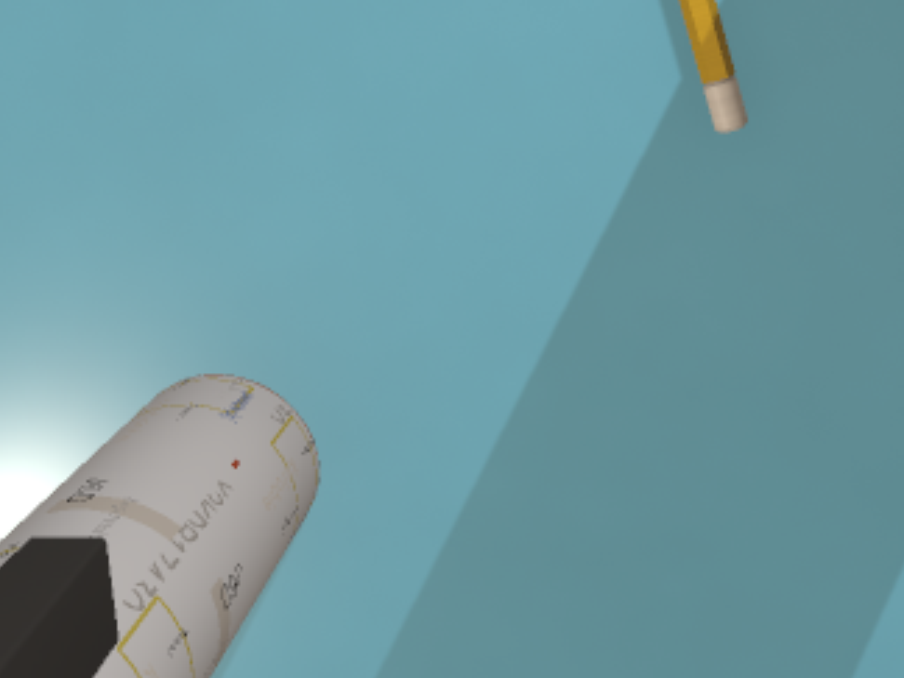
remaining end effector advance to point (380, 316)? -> 17.8 cm
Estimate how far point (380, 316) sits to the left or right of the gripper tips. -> left by 5.2 cm
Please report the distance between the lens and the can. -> 24.4 cm
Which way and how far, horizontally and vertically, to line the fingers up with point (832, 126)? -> right by 6.6 cm, up by 2.6 cm
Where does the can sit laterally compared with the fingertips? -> left by 7.9 cm
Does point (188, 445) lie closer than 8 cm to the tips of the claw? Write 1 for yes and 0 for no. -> 0
